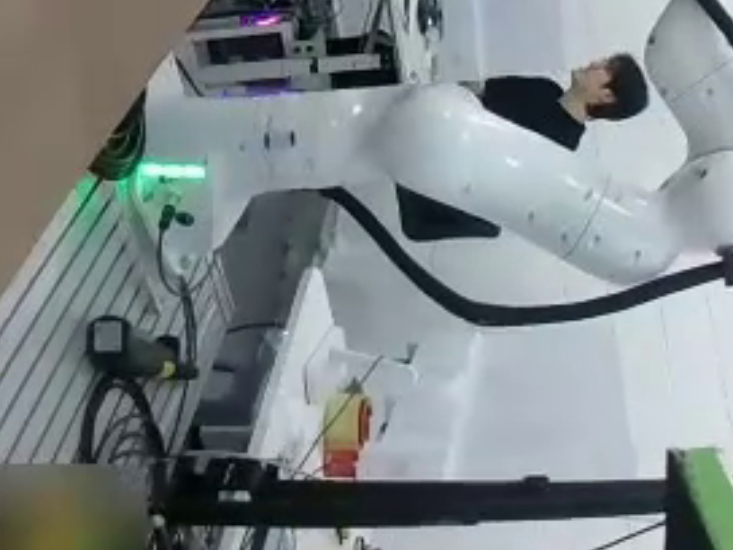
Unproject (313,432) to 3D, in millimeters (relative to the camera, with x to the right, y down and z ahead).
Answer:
(-77, 234, 1433)

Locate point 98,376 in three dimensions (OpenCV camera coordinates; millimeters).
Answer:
(-279, 107, 990)

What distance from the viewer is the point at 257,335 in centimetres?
138.5

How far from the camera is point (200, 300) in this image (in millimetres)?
1307

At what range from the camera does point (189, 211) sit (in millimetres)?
1094

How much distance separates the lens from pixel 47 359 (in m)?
0.895

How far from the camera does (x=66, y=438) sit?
0.910m

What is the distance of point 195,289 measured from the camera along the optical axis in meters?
1.270

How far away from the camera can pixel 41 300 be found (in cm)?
88.7

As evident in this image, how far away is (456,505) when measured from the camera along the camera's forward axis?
96.6 centimetres

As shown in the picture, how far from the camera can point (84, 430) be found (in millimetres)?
946
